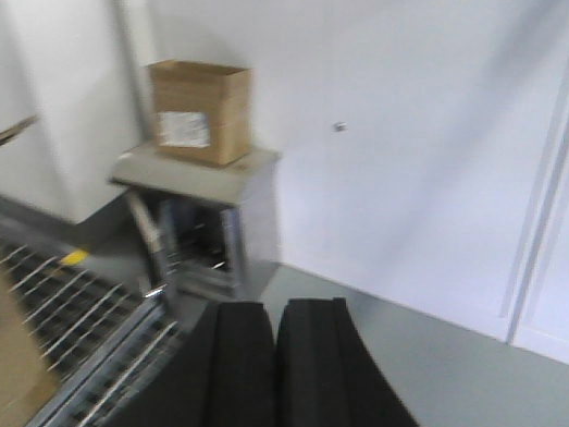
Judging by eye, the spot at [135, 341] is 45.2 inches from the camera.
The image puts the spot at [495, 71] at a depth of 38.6 inches.
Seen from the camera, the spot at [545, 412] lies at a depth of 46.5 inches.
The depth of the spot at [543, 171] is 40.7 inches.
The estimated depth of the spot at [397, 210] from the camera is 50.0 inches.
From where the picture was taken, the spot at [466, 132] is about 42.2 inches away.
